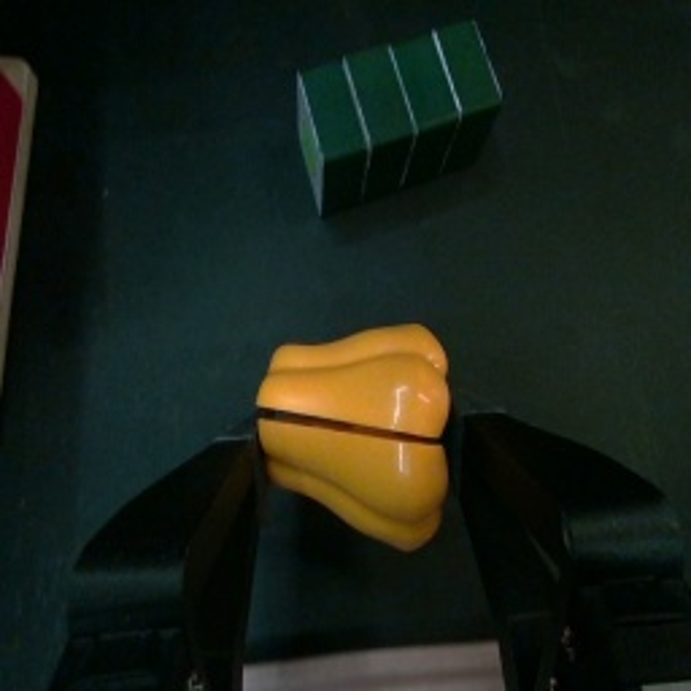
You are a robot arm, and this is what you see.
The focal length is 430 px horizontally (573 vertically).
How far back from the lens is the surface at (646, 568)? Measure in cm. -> From where the picture was taken, the surface at (646, 568) is about 7.2 centimeters away.
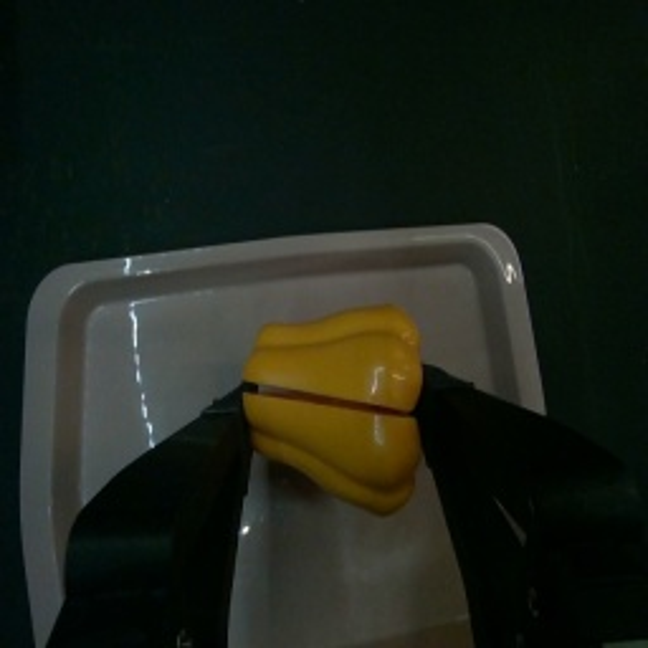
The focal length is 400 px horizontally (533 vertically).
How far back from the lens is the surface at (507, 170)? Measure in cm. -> From where the picture was taken, the surface at (507, 170) is about 20.1 centimeters away.
